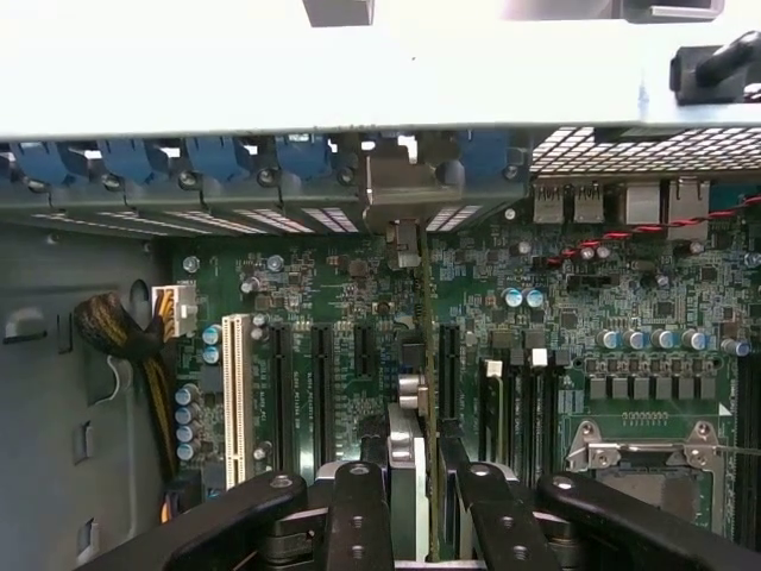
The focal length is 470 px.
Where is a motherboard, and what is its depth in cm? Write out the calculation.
Pixel: (585, 359)
Edge pixels: (179, 347), (736, 377)
Size in pixels = sqrt((736 - 179)**2 + (377 - 347)**2) = 558 px
True size ~ 27.2 cm
Depth = focal length * true size / size in pixels = 470 * 27.2 / 558 = 22.9 cm
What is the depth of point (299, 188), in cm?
11.8
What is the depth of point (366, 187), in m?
0.118
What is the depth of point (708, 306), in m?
0.222
